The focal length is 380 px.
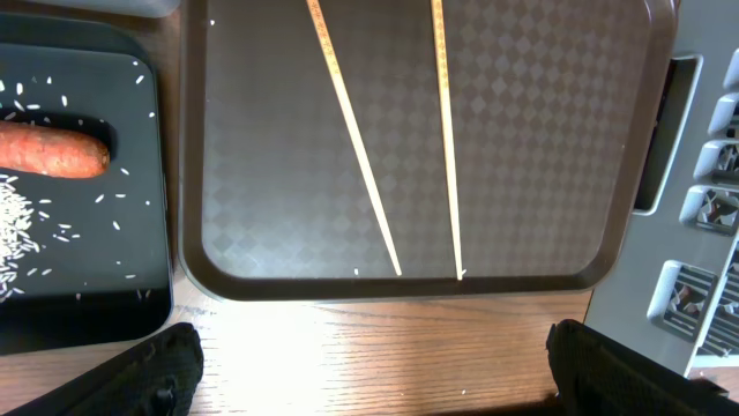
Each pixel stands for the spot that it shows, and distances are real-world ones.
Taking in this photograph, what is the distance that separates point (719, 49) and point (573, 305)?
269 millimetres

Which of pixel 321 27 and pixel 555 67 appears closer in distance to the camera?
pixel 321 27

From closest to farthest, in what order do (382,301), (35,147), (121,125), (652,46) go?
1. (35,147)
2. (121,125)
3. (382,301)
4. (652,46)

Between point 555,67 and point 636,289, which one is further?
point 636,289

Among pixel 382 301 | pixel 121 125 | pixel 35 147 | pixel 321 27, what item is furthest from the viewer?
pixel 382 301

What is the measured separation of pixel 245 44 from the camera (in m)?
0.251

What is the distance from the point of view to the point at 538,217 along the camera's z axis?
360 mm

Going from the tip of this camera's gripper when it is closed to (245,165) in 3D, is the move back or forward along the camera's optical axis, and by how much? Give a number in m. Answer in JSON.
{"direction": "forward", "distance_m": 0.173}

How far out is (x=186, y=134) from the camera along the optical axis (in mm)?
248

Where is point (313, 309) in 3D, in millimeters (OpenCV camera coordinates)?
(-49, 83, 310)

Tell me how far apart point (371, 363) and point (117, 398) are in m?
0.294

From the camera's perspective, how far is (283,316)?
0.995 feet

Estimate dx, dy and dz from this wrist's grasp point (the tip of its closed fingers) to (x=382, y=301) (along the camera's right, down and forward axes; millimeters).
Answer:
(9, 46, 226)

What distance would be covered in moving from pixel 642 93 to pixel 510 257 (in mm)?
205

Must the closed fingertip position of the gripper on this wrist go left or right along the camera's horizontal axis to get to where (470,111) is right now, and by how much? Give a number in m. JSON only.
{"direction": "right", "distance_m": 0.083}

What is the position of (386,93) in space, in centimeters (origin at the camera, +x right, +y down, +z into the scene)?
(1.0, -8.8, 28.8)

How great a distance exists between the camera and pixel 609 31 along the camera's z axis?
33.7 centimetres

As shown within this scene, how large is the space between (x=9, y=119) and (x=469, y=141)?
0.314m

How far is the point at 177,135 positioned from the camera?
25.1 cm

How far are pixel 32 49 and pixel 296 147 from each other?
16.1 centimetres

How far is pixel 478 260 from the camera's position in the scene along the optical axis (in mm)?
349

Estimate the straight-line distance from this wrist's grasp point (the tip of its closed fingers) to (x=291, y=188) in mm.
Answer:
203

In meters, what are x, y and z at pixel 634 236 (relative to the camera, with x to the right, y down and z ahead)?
(0.268, 0.029, 0.381)

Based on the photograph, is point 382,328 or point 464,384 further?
point 464,384

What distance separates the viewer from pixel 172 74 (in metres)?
0.243

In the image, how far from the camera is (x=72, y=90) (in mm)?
227

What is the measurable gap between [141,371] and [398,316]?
278 mm
